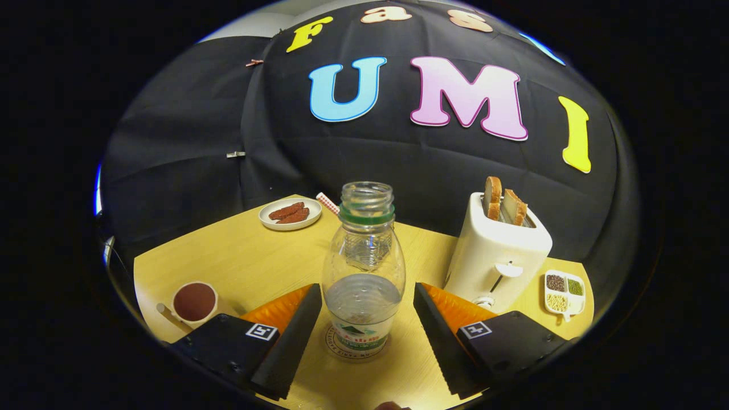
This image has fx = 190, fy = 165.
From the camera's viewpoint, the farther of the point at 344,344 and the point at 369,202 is the point at 344,344.
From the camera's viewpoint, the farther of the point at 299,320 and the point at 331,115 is the point at 331,115.
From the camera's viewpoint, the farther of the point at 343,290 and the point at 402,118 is the point at 402,118.
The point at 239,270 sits 11.3in from the camera.
